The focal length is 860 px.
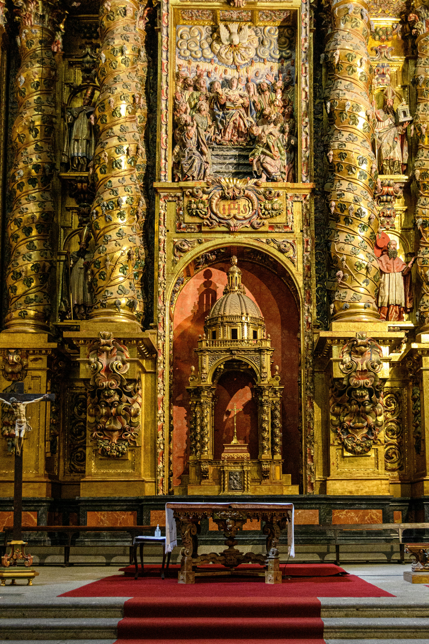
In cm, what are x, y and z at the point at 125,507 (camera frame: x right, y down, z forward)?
(-155, 324, 1508)

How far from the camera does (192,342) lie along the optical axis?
1698cm

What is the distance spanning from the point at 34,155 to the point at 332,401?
24.8ft

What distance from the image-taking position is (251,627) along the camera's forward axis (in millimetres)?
8156

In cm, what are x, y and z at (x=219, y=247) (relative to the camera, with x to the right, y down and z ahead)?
(9, -146, 1694)

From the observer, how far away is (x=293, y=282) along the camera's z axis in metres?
16.8

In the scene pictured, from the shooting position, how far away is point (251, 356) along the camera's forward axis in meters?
16.0

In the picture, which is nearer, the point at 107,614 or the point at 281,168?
the point at 107,614

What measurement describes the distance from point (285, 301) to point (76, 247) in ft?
14.4

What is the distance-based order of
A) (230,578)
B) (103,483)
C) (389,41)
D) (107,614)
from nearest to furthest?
(107,614) → (230,578) → (103,483) → (389,41)

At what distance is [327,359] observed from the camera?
16.1 metres

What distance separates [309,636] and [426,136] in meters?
11.7

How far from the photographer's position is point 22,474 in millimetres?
15344

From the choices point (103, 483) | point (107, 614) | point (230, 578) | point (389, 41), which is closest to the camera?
point (107, 614)

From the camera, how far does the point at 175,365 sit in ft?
55.1

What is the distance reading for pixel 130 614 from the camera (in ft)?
28.1

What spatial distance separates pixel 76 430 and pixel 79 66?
7701 millimetres

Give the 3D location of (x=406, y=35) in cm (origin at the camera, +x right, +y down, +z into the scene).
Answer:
(405, -605, 1816)

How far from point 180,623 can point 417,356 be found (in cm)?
897

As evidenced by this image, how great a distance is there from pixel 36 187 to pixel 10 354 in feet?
11.3

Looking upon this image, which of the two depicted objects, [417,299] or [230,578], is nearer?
[230,578]

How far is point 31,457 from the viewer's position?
1571cm

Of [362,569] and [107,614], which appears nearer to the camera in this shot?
[107,614]
